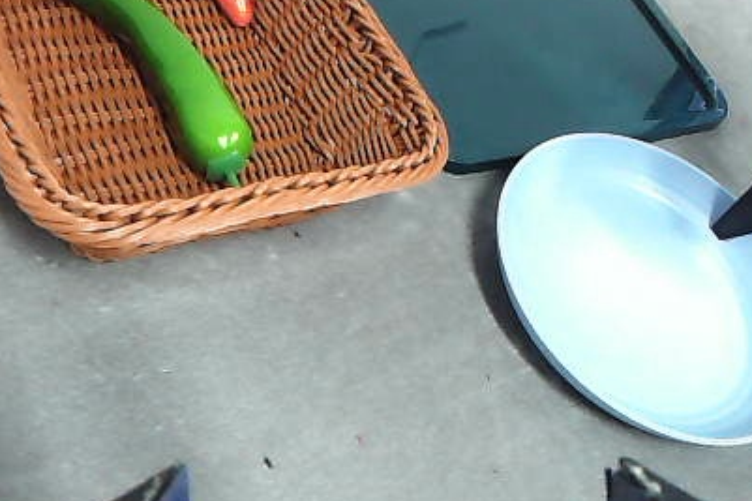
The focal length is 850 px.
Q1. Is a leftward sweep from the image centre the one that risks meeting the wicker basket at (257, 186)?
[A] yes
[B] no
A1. A

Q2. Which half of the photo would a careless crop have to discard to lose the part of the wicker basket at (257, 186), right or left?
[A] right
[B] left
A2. B

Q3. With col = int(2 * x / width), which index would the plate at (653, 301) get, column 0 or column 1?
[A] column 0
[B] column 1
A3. B

